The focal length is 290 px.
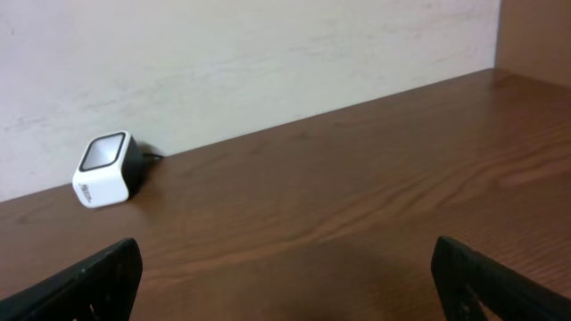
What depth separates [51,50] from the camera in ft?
1.611

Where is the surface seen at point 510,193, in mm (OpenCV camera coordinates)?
(246, 37, 309)

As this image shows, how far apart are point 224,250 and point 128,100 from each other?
0.376m

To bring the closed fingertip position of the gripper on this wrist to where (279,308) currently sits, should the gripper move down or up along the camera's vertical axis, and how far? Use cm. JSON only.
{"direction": "down", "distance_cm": 9.9}

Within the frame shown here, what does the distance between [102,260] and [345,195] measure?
32.1 cm

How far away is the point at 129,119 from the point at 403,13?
1.851 feet

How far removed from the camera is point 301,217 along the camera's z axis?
35.6 centimetres

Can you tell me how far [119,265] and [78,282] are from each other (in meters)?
0.015

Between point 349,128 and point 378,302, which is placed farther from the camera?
point 349,128

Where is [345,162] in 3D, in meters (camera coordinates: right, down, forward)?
(0.094, 0.005, 0.434)

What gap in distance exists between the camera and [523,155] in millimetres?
356

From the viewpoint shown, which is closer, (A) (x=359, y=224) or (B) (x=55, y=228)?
(A) (x=359, y=224)

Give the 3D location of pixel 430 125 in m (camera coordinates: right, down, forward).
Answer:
(0.241, -0.056, 0.471)

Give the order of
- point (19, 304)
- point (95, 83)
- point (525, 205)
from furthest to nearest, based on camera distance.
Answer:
point (95, 83), point (525, 205), point (19, 304)

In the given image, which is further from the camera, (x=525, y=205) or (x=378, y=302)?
(x=525, y=205)

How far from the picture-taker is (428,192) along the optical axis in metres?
0.341

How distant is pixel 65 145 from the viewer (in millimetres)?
572

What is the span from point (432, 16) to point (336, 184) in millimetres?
407

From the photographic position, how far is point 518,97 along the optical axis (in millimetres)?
480

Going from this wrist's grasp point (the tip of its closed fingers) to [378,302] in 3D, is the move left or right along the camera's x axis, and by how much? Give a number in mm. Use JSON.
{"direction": "right", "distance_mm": 81}

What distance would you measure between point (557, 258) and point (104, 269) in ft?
1.066

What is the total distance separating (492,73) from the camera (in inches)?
23.06

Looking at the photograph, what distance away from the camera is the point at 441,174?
0.362m

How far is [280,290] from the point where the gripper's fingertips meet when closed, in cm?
20.2

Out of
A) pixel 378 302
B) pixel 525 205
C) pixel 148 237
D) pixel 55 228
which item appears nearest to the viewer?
pixel 378 302

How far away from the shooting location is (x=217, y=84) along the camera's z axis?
556 millimetres

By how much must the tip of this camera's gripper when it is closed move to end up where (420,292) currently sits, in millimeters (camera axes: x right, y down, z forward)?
(116, 78, 146)
